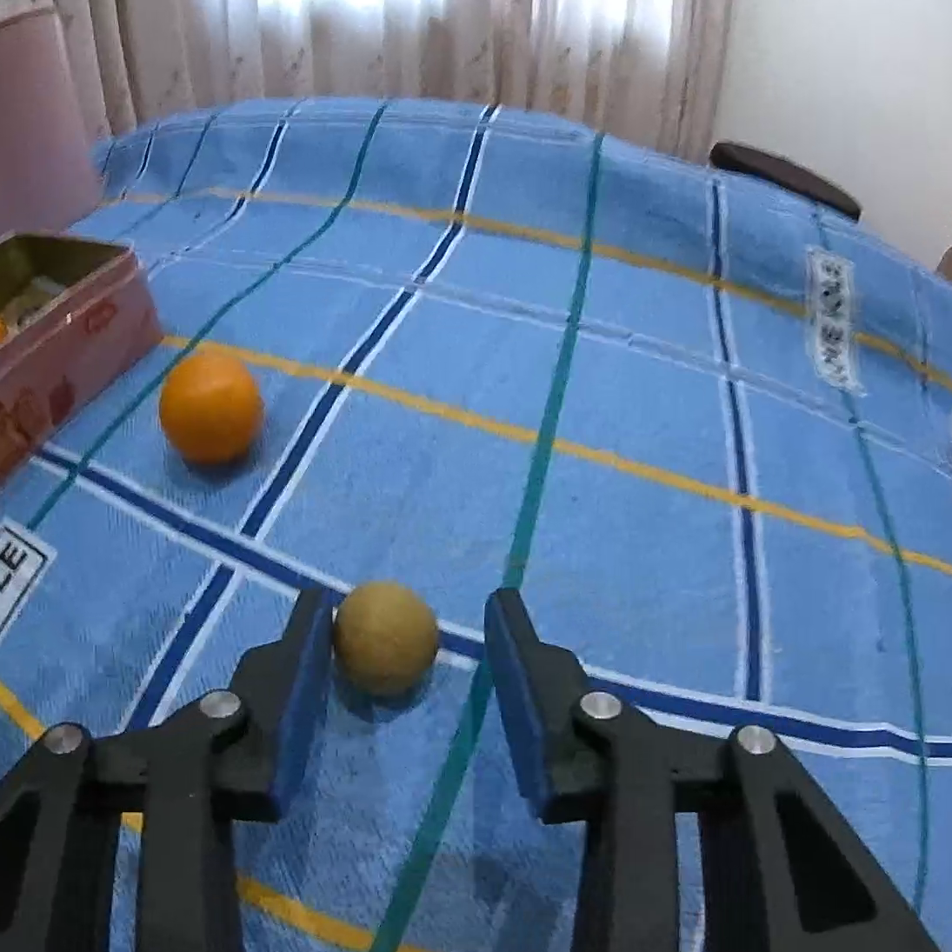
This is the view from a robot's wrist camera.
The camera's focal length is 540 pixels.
Suppose a pointer is wrongly resting on the pink plastic jug instead of the small brown-green round fruit at (x=386, y=629). To fix it, should it slide left or right in the picture?
Answer:
Right.
Taking horizontal pixel position as a number rising toward the right, does the small brown-green round fruit at (x=386, y=629) score higher than the pink plastic jug?
Answer:
Yes.
If a grasp were aimed at the exact centre of this view, on which side of the small orange at (x=212, y=405) would the gripper close, right or left?
Answer:
Right.
For the pink plastic jug and the small brown-green round fruit at (x=386, y=629) to be equally far from the camera by moving only the pink plastic jug, should the pink plastic jug go away from the camera or toward the camera?
Answer:
Toward the camera.
Does the blue checked cloth at (x=728, y=508) appear somewhere other than left of the photo's centre?
Answer:
Yes.
